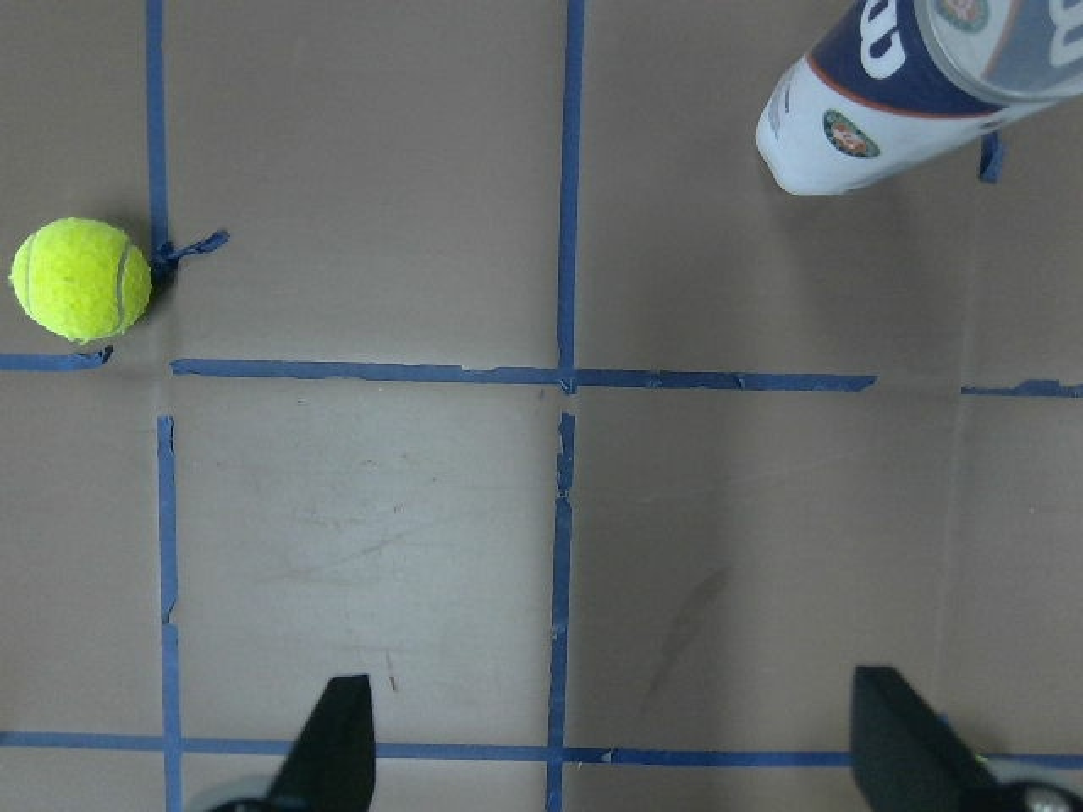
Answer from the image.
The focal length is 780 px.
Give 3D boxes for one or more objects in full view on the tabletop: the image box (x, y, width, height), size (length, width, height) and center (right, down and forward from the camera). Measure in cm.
yellow tennis ball: [10, 218, 142, 125], [6.1, 5.9, 6.0], [-24.3, -6.9, 43.4] cm

